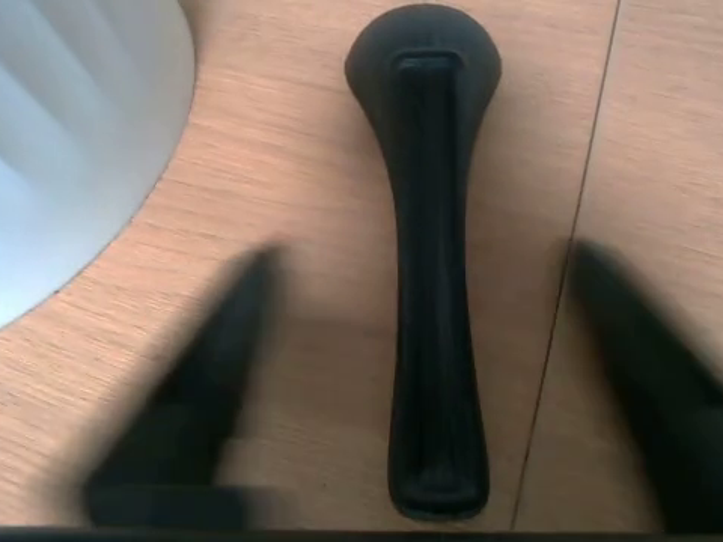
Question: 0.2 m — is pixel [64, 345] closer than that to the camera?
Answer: Yep

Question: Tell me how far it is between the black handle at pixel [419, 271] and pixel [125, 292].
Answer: About 0.088 m, straight-line.

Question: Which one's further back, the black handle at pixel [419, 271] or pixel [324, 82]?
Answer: Pixel [324, 82] is more distant.

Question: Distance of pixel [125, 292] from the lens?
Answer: 0.149 m from the camera.

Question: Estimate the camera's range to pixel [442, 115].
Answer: That's 0.133 m.

